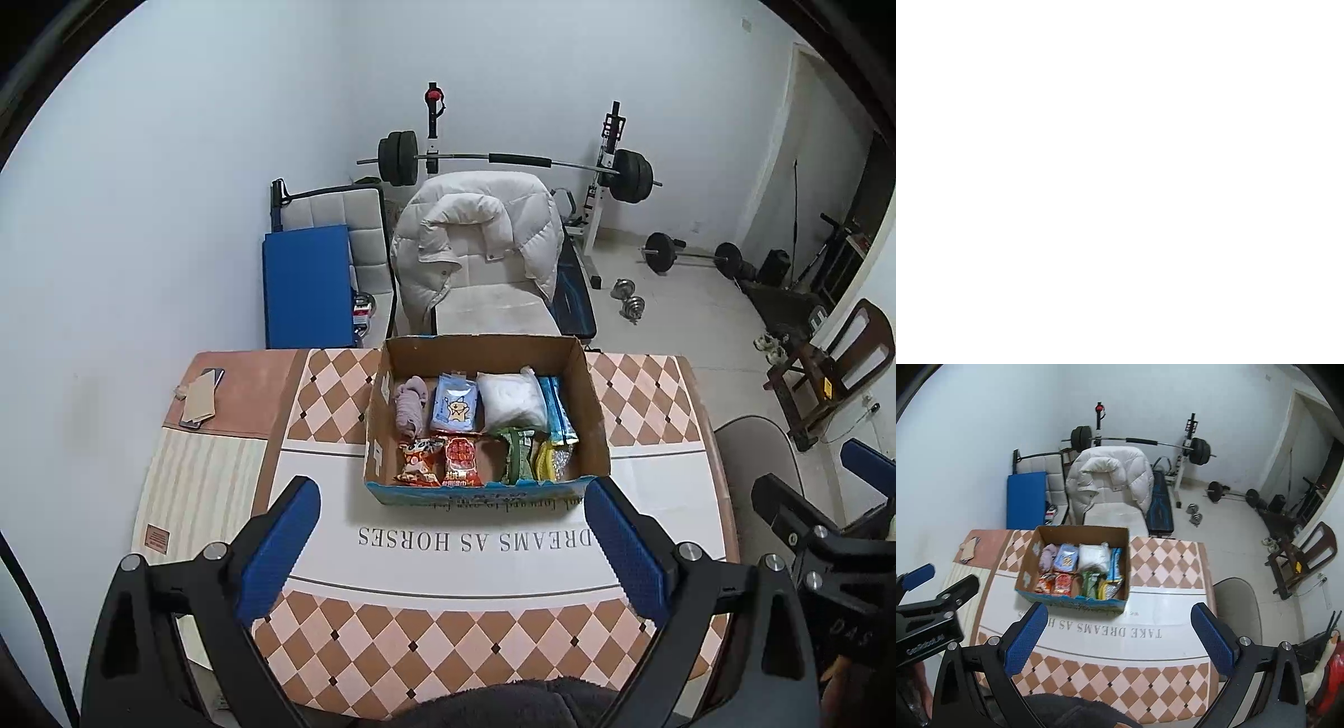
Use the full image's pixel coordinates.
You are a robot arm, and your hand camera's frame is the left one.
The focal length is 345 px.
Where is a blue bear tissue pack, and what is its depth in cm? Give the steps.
Position in the image: (457, 411)
Opposite edges: (433, 402), (477, 406)
Size in the image = √((477 − 433)² + (406 − 402)²) = 44 px
Actual size ≈ 7.0 cm
Distance from the camera = focal length × actual size ÷ size in the image = 345 × 7.0 ÷ 44 = 54.9 cm
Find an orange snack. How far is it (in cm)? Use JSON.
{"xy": [418, 462], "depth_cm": 47.0}
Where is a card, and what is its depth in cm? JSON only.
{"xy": [200, 398], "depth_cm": 59.2}
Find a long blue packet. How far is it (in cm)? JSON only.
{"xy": [556, 409], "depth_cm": 52.1}
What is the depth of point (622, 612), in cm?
37.7
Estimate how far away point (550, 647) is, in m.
0.358
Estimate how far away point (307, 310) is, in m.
0.998
